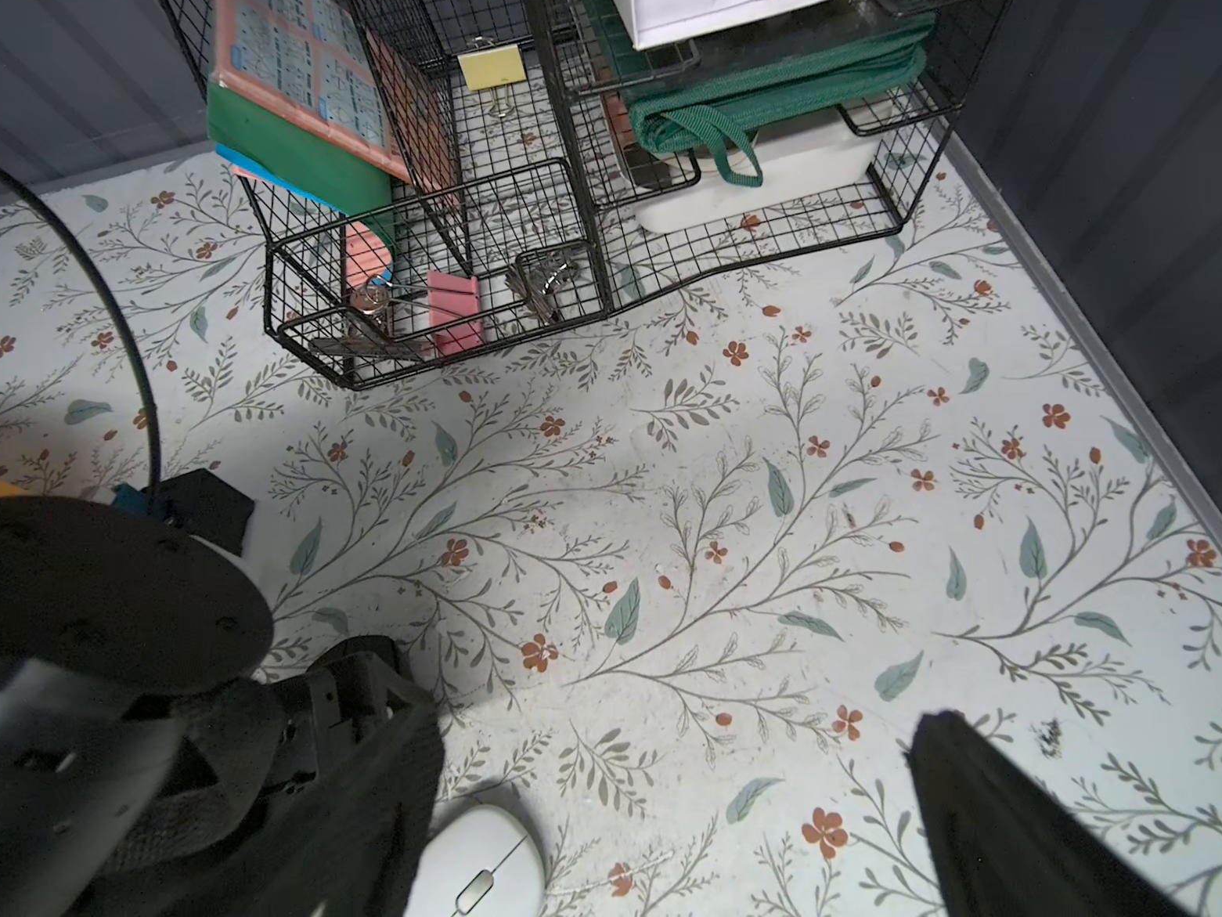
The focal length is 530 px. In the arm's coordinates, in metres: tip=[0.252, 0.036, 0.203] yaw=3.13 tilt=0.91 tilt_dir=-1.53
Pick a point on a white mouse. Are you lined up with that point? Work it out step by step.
White mouse: at (481, 875)
Where the gripper would land if lowered vertically: (710, 717)
Error right in the image ≈ -0.101 m
Error up in the image ≈ -0.061 m
Image right, in the arm's axes = (cos(yaw), sin(yaw)) = (cos(3.13), sin(3.13)) = (-1.000, 0.012)
Image up, in the arm's axes = (-sin(yaw), cos(yaw)) = (-0.012, -1.000)
Move = error right · image right + error up · image up = -0.101 · (-1.000, 0.012) + (-0.061) · (-0.012, -1.000) = (0.102, 0.060) m
New position = tip + move = (0.252, 0.036) + (0.102, 0.060) = (0.354, 0.096) m
Distance to move = √(0.102² + 0.060²) = 0.118 m
Lined up (within 0.02 m)? 0.118 ≥ 0.02, so no
